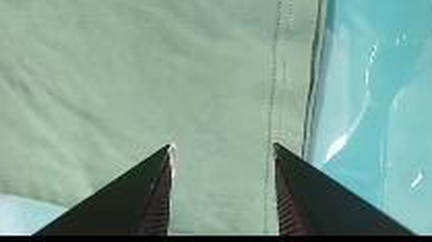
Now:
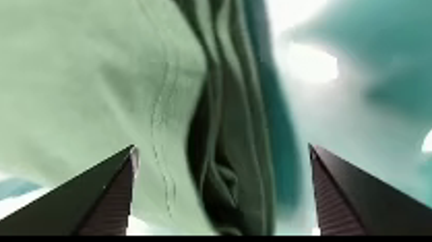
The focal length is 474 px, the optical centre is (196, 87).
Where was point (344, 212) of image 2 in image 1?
on the gripper
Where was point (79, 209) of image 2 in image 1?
on the gripper
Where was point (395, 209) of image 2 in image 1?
on the gripper
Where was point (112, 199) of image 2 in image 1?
on the gripper
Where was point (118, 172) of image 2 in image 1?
on the gripper
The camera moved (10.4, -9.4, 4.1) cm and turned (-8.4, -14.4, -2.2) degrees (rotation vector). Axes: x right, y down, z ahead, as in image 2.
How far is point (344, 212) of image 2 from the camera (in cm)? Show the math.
Match in image 1: it moves with the camera, so can't triangulate
Estimated depth ~ 13.7 cm
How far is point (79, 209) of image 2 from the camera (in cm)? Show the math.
Match in image 1: it moves with the camera, so can't triangulate
Estimated depth ~ 11.8 cm
